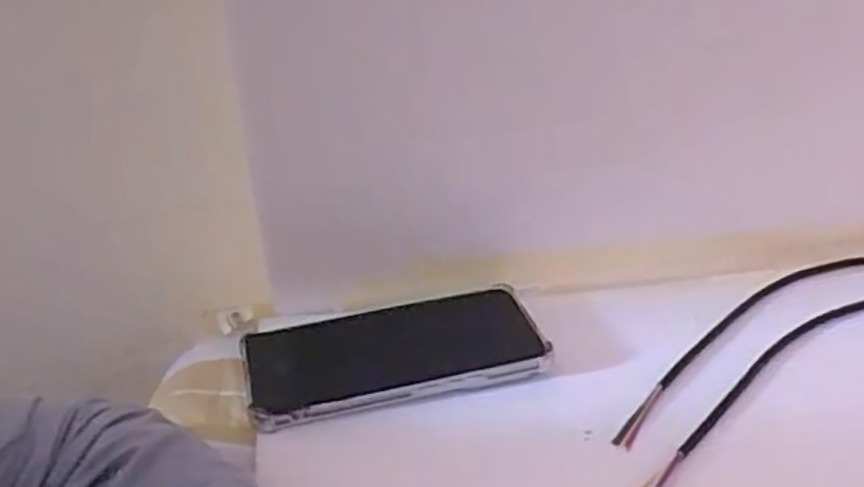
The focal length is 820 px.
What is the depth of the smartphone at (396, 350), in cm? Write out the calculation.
Edge pixels: (247, 386), (537, 326)
Physical size across the view ≈ 16.4 cm
Size in the image = sqrt((537 - 247)^2 + (386 - 326)^2) = 296 px
Distance = focal length * physical size / size in the image = 820 * 16.4 / 296 = 45.4 cm
